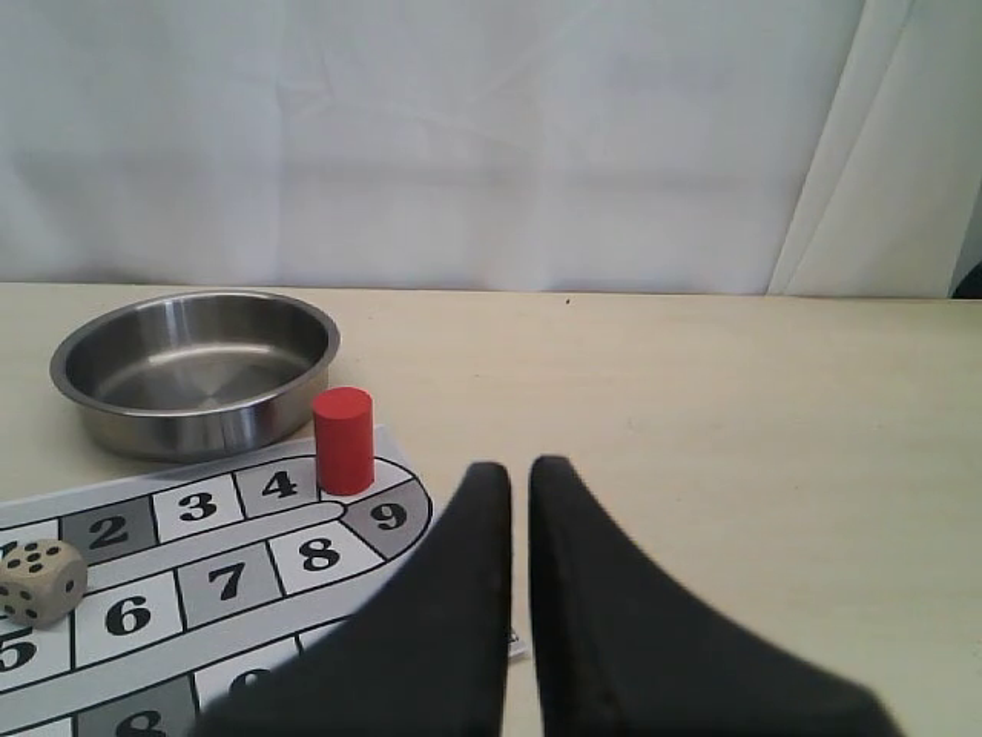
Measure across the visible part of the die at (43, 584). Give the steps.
Physical size ≈ 3.8 cm
Edge pixels: (43, 539), (43, 624)
Size in pixels = 624 - 539 = 85 px
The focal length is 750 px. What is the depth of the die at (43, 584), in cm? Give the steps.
Distance = focal length × physical size / size in pixels = 750 × 3.8 / 85 = 33.5 cm
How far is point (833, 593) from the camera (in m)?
0.40
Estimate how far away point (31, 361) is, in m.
0.57
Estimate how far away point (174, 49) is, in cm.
62.2
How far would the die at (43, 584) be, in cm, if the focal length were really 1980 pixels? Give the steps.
Distance = focal length × physical size / size in pixels = 1980 × 3.8 / 85 = 88.5 cm
